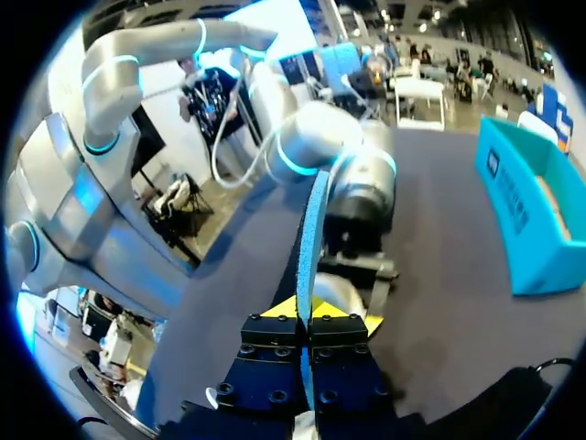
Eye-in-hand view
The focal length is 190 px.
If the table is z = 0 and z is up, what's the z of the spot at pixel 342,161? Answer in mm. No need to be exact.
Its height is 118mm.
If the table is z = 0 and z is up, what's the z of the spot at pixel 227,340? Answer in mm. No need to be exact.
It's 0mm up.
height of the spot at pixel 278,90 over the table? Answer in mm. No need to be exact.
It's 241mm up.
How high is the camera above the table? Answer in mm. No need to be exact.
It's 277mm up.
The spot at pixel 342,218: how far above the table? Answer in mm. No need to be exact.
It's 129mm up.
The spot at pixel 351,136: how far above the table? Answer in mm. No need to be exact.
It's 146mm up.
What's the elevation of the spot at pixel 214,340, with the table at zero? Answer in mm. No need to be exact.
Its height is 0mm.
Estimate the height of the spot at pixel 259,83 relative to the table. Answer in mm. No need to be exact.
Its height is 272mm.
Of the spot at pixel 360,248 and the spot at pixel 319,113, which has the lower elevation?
The spot at pixel 360,248 is lower.
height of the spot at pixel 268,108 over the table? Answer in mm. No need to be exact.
Its height is 212mm.
